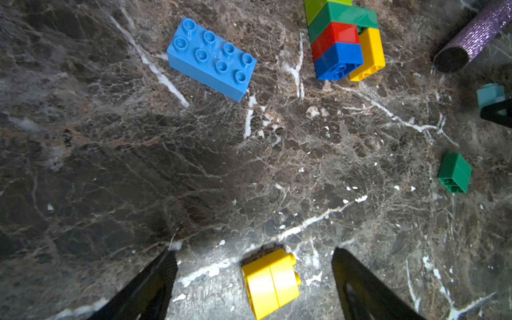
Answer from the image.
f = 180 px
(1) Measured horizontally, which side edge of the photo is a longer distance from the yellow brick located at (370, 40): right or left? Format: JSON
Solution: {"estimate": "left"}
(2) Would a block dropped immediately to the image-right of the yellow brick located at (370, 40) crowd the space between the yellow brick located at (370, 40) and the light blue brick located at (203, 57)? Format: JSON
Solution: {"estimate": "no"}
